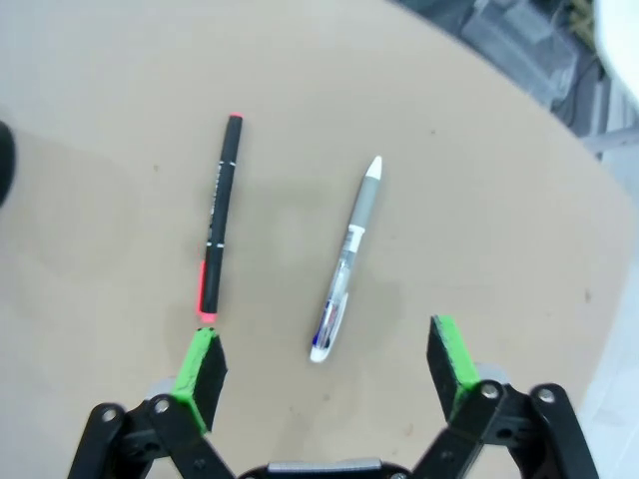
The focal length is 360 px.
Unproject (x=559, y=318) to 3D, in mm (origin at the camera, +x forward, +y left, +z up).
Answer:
(291, -229, -67)

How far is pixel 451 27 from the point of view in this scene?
1.152 meters

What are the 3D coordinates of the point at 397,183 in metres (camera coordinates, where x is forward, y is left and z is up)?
(0.250, -0.054, 0.046)

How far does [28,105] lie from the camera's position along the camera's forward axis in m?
0.188

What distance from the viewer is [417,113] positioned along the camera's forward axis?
0.827ft

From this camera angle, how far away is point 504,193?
0.271 m

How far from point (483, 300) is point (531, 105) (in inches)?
7.34

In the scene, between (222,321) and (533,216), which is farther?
(533,216)

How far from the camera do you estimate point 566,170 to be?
0.289 meters

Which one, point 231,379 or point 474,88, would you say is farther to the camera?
point 474,88

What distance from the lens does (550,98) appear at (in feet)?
4.107

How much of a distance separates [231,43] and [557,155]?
0.986ft

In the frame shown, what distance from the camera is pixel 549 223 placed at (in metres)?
0.284

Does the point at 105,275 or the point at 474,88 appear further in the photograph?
the point at 474,88

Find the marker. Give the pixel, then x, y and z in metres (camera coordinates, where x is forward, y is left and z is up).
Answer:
(219, 229), at (0.216, 0.062, 0.012)

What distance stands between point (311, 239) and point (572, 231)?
0.256m

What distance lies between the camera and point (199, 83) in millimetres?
218

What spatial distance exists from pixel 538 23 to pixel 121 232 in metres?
1.754
